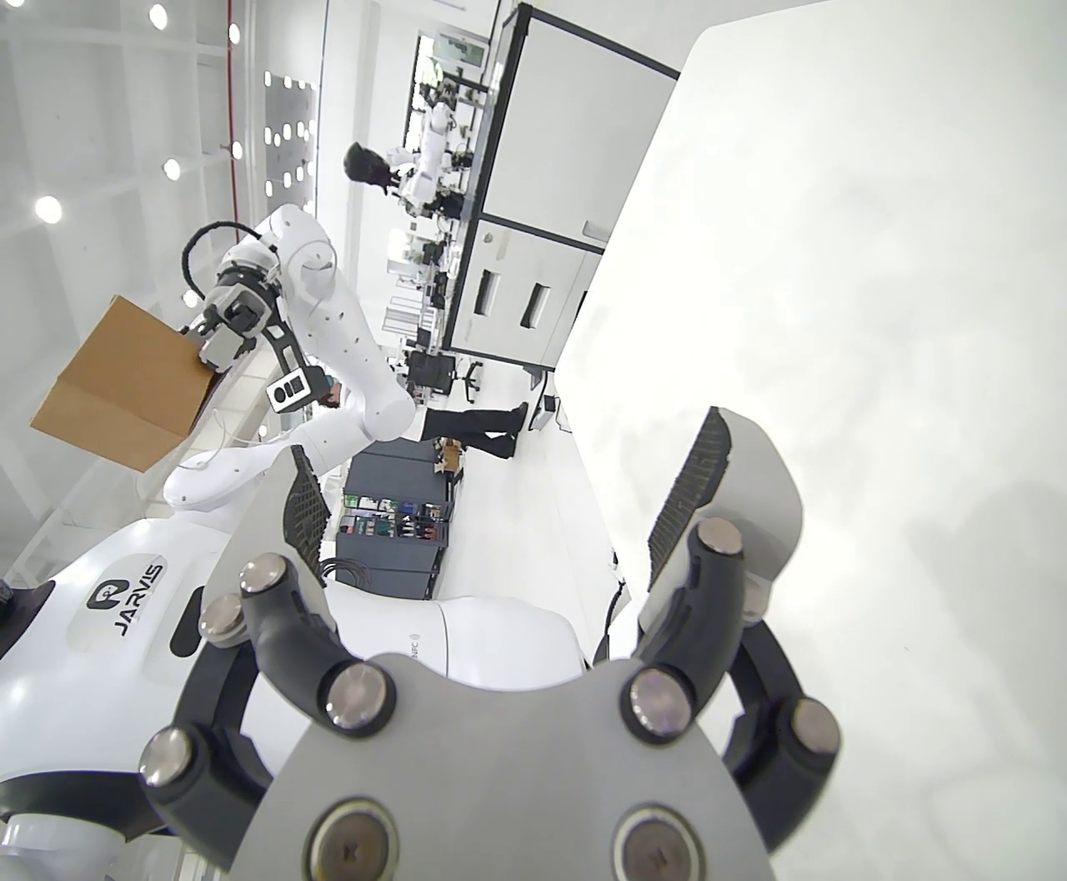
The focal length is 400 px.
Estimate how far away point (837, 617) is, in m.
0.25
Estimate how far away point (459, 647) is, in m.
0.48
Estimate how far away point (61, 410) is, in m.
0.25
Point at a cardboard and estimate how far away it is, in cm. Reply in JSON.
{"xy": [131, 393], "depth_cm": 26.3}
